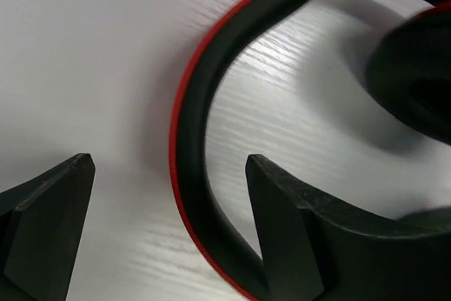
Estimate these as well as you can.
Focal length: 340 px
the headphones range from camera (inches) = 5.9
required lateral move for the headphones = right
